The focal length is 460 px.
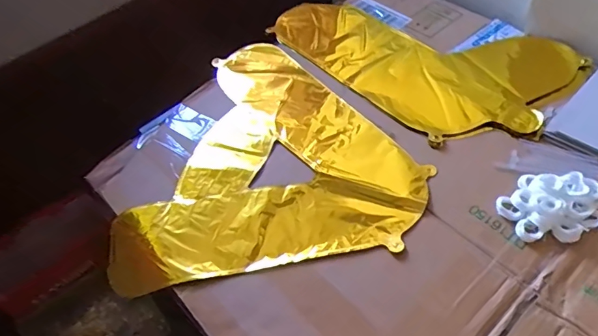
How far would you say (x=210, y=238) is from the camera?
50.8 centimetres

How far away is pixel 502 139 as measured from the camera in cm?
53.2

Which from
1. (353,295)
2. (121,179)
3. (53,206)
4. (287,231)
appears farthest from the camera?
(53,206)

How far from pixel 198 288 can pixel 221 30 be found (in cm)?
46.2

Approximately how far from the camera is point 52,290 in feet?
3.33

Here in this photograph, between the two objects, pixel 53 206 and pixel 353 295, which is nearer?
pixel 353 295

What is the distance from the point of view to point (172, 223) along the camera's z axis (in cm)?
52.4

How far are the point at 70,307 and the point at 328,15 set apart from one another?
84.3 centimetres

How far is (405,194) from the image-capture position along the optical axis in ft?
1.65

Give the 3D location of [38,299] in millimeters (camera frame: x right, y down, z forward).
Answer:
(-580, 293, 1016)

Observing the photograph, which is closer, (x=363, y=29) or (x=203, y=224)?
(x=203, y=224)

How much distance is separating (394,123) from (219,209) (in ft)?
0.79

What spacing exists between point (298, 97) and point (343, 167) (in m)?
0.13

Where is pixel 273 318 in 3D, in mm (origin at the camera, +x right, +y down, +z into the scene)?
(-24, 145, 440)

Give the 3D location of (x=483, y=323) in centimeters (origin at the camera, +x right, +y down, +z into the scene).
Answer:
(16.8, 14.2, 41.8)

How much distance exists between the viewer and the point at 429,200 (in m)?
0.50

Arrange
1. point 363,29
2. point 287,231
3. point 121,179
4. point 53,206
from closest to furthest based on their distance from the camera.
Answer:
point 287,231 → point 121,179 → point 363,29 → point 53,206

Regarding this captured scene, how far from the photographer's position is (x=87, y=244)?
1.03 m

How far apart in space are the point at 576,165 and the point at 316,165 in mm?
286

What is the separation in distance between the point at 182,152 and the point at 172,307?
0.57 metres

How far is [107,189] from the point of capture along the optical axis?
60.3 cm

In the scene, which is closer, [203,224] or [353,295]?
[353,295]

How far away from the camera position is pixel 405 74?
629 mm
